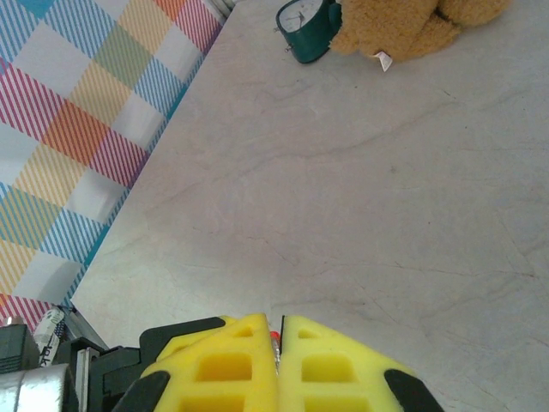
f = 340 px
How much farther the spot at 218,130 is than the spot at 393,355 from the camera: 11.3 inches.
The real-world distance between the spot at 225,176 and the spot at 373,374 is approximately 18.2 inches.
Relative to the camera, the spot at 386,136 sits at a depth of 14.8 inches.
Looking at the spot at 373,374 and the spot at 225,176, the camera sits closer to the spot at 373,374.
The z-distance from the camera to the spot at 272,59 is 22.3 inches.
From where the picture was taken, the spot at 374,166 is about 14.5 inches away.
